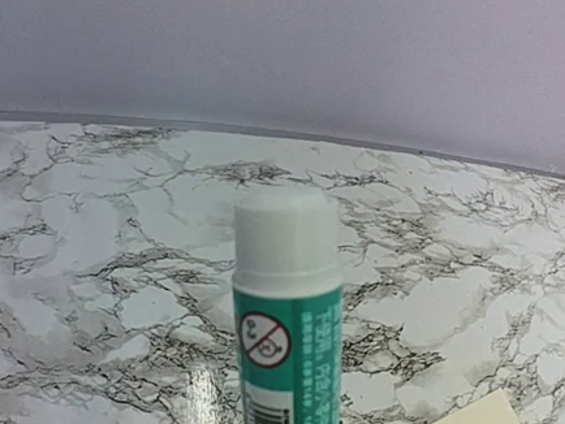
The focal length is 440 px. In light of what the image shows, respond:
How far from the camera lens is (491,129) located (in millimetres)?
679

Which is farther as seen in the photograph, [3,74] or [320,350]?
[3,74]

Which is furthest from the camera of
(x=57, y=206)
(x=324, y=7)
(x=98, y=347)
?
(x=324, y=7)

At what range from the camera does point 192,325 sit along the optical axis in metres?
0.364

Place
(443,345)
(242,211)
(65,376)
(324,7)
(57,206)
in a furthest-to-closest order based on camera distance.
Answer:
1. (324,7)
2. (443,345)
3. (57,206)
4. (65,376)
5. (242,211)

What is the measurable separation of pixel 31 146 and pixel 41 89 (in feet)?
0.269

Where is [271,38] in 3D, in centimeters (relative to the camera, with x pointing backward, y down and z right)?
(-48.8, -20.3, -1.3)

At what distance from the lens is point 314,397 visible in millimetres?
73

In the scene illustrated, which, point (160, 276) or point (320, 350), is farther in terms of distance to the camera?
point (160, 276)

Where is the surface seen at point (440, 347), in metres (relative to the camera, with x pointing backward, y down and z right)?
(-0.422, 0.141, 0.164)

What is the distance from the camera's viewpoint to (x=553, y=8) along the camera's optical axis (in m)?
0.507

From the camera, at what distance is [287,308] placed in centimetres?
7.0

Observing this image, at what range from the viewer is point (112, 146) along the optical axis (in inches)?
18.68

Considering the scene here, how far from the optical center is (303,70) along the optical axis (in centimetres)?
53.1

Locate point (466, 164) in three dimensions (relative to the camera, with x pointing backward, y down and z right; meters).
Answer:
(-0.683, -0.080, 0.305)

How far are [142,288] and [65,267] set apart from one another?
7.4 centimetres

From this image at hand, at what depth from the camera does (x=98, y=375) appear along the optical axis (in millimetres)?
309

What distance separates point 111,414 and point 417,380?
278mm

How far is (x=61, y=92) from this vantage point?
0.479 meters

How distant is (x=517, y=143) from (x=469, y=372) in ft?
1.602

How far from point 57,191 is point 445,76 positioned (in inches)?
20.50

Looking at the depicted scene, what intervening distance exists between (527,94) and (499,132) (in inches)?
3.41

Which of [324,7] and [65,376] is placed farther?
[324,7]
